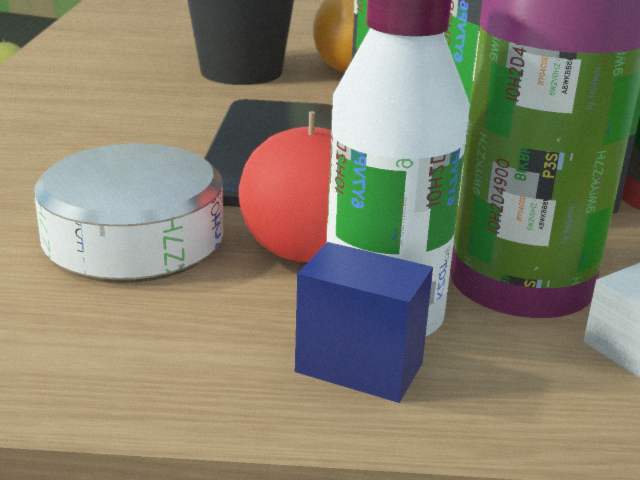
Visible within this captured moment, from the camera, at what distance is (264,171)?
382 millimetres

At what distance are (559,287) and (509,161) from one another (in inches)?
2.38

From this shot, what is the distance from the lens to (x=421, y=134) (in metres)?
0.313

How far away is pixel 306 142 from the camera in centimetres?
38.5

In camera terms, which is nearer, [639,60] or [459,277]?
[639,60]

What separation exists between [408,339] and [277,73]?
377 millimetres

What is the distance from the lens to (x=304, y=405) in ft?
1.043

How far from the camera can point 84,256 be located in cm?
38.0

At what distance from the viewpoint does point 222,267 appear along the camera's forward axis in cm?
40.3

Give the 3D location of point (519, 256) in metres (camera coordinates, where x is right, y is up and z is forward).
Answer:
(0.082, -0.007, 0.362)

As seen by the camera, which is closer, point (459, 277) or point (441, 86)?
point (441, 86)

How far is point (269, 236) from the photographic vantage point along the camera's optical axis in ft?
1.270

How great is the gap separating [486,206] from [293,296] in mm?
91

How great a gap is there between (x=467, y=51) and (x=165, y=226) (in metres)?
0.195

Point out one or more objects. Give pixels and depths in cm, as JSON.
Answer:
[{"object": "block", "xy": [362, 320], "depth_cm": 31.2}, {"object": "can", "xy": [130, 212], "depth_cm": 37.2}]

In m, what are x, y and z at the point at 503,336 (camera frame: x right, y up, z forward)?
(0.075, -0.040, 0.361)

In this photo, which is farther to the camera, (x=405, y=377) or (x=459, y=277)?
(x=459, y=277)

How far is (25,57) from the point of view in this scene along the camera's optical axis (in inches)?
26.63
